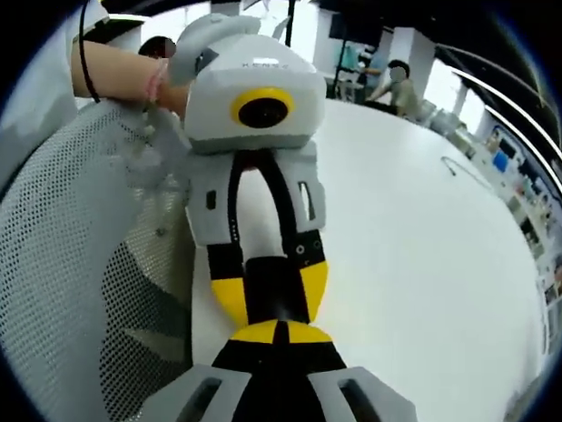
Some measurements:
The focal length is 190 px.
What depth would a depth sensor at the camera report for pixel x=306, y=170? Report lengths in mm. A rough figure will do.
about 127 mm
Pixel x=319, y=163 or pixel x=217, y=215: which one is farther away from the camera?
pixel x=319, y=163
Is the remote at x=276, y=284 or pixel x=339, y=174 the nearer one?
the remote at x=276, y=284
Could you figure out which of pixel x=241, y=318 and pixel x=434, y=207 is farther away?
pixel x=434, y=207
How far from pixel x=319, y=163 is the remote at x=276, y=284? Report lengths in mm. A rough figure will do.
about 221 mm
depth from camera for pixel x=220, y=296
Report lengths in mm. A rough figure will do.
about 106 mm
